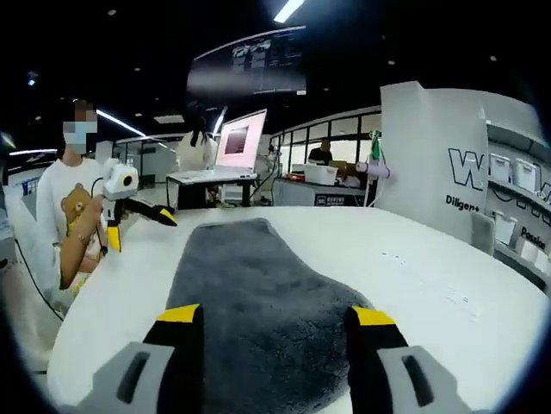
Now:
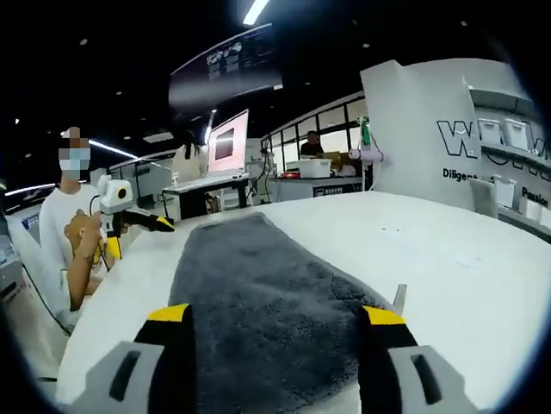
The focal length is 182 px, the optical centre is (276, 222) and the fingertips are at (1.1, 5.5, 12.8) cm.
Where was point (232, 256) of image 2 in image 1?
[233, 261]
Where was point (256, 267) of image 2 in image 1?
[256, 275]
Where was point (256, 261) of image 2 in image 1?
[256, 269]
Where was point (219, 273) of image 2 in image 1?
[220, 277]
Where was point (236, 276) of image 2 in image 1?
[236, 281]
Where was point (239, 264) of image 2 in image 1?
[240, 270]
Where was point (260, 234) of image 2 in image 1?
[262, 242]
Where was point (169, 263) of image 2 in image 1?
[169, 260]
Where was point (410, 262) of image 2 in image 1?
[405, 292]
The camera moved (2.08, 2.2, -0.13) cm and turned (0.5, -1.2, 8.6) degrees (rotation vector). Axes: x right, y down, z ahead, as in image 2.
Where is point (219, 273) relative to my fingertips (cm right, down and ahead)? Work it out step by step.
In image 1: (220, 277)
Lens distortion: too large to triangulate
Estimated depth ≈ 18.6 cm
Right of the camera ≈ -6.2 cm
Down from the camera ≈ 5.6 cm
Offset = (right, down, depth) - fingertips = (-6.2, 5.6, 18.6) - (1.1, 5.5, 12.8) = (-7.3, 0.1, 5.8) cm
Would the fingertips close on that exact spot? no
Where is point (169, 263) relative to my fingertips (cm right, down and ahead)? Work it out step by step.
In image 1: (169, 260)
Lens distortion: too large to triangulate
Estimated depth ≈ 28.9 cm
Right of the camera ≈ -19.8 cm
Down from the camera ≈ 7.6 cm
Offset = (right, down, depth) - fingertips = (-19.8, 7.6, 28.9) - (1.1, 5.5, 12.8) = (-20.9, 2.1, 16.1) cm
Would the fingertips close on that exact spot? no
